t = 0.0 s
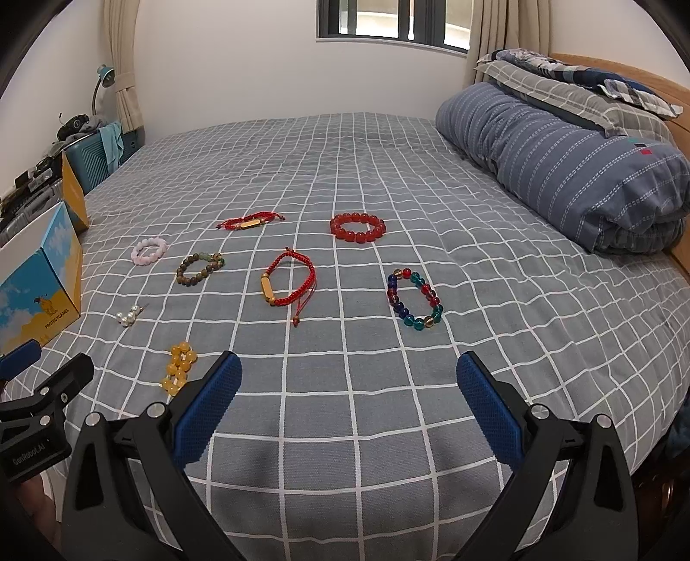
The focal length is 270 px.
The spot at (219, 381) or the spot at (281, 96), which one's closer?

The spot at (219, 381).

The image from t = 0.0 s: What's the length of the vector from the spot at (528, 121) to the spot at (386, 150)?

46.4 centimeters.

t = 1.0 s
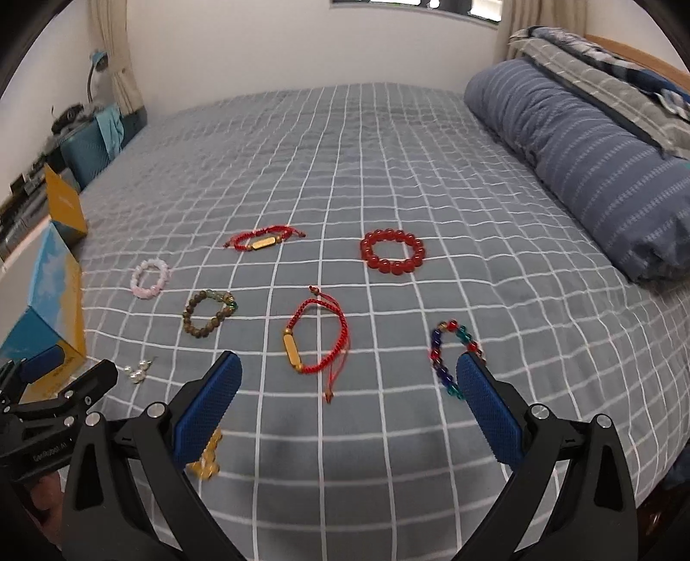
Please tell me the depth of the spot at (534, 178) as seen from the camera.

49.4 centimeters.

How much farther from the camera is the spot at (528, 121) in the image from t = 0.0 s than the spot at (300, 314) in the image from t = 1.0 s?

18.0 centimeters.

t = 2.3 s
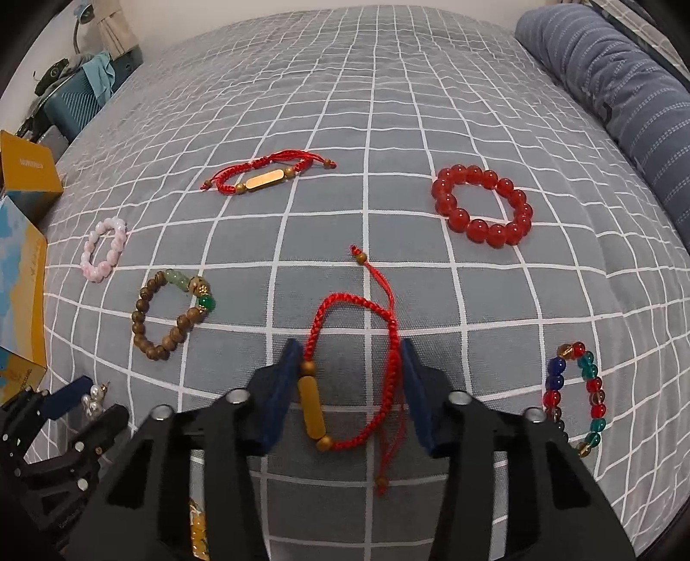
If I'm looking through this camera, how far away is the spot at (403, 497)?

9.1 centimeters.

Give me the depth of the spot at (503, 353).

11.9 centimeters.

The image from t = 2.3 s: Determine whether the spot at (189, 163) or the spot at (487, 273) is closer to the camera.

The spot at (487, 273).

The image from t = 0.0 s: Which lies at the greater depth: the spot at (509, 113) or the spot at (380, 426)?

The spot at (509, 113).

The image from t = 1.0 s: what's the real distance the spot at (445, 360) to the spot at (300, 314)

14.0 centimeters.

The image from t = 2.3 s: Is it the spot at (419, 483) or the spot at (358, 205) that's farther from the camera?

The spot at (358, 205).

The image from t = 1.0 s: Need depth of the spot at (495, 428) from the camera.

7.1 centimeters.

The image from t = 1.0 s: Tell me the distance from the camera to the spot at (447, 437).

17.6 centimeters.

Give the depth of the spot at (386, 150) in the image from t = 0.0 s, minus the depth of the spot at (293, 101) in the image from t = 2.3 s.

51.9 centimeters.

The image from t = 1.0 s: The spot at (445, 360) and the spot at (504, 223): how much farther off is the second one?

13.1 centimeters.

